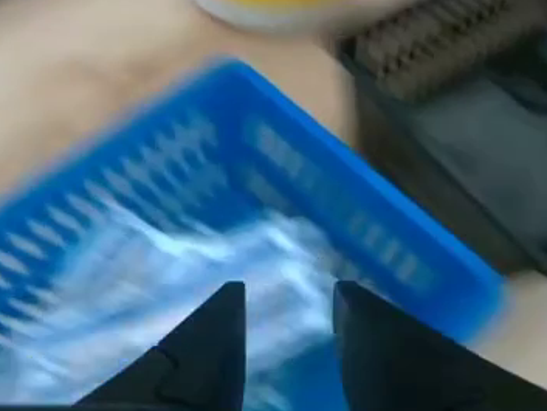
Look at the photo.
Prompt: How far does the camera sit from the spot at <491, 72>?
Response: 0.254 meters.

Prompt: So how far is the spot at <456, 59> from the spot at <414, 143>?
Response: 0.097 meters.

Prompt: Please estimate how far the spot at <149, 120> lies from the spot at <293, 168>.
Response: 0.051 meters.

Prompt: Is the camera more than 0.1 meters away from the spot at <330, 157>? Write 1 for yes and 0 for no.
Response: 1

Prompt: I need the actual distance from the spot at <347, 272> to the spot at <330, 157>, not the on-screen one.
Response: 0.045 meters.

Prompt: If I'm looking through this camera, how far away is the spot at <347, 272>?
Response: 0.179 meters.

